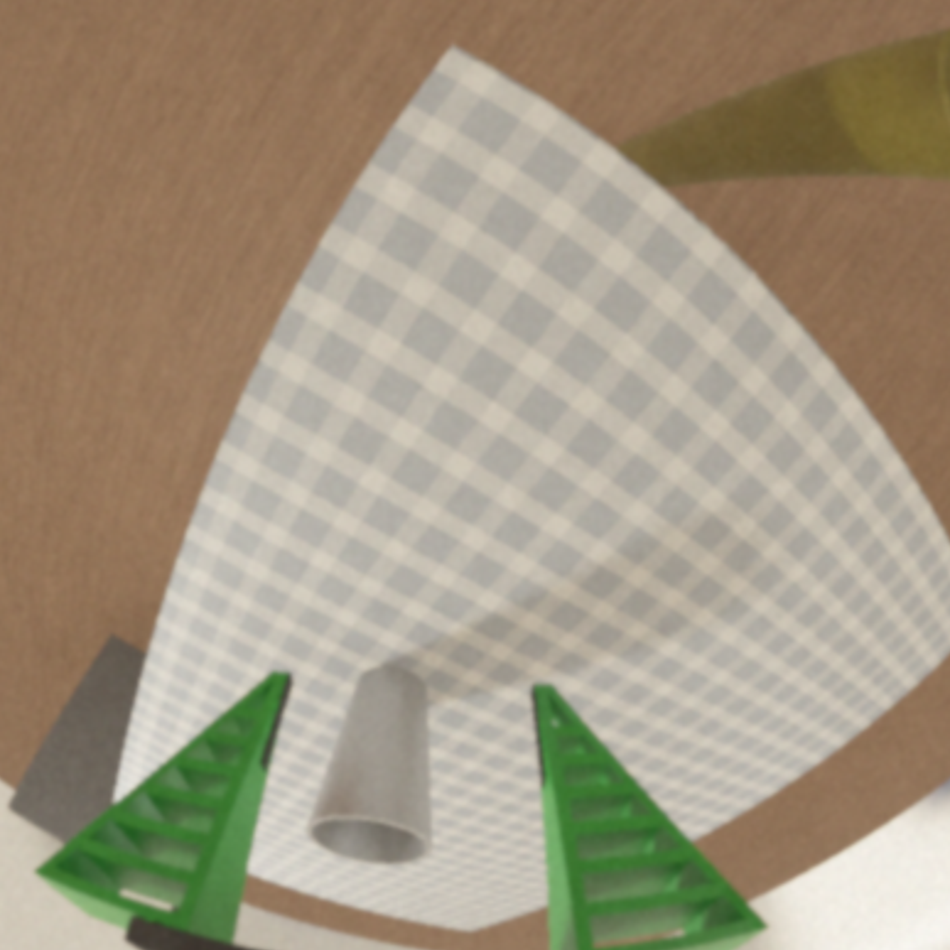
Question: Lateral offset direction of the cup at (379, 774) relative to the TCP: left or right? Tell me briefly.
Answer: With the gripper as reference, the cup at (379, 774) sits to the left.

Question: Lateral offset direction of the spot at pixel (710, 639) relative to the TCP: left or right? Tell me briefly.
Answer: With the gripper as reference, the spot at pixel (710, 639) sits to the right.

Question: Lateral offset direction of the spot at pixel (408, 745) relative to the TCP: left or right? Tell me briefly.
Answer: With the gripper as reference, the spot at pixel (408, 745) sits to the left.

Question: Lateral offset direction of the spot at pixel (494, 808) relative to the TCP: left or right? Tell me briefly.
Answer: With the gripper as reference, the spot at pixel (494, 808) sits to the right.

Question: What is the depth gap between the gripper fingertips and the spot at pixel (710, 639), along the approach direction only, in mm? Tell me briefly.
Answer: The axial distance from the jaws to the spot at pixel (710, 639) is 136 millimetres.

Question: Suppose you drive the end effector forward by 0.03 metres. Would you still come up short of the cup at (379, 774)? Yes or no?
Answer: yes

